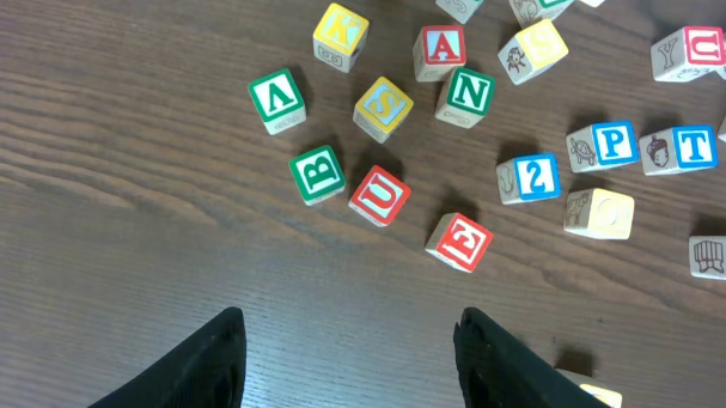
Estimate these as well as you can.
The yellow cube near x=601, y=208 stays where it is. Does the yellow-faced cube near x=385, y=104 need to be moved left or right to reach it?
right

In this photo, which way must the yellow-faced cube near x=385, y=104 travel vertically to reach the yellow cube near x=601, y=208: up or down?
down

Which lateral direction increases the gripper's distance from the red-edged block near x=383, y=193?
left

